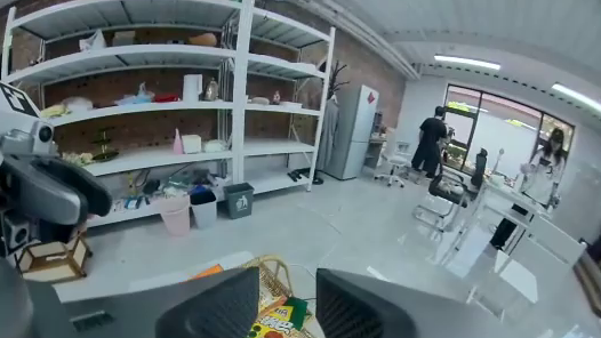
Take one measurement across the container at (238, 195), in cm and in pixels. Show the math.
Physical span ≈ 31.9 cm
Edge pixels: (237, 183), (243, 216)
Span in the image = √((243 - 237)² + (216 - 183)²) = 34 px
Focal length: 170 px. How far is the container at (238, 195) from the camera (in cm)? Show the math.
Depth = focal length · physical span / span in the image = 170 · 31.9 / 34 = 159.5 cm
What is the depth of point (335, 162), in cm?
277.6
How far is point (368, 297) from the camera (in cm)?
6.3
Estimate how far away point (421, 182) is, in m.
3.276
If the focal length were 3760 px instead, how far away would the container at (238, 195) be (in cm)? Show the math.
Depth = focal length · physical span / span in the image = 3760 · 31.9 / 34 = 3527.8 cm
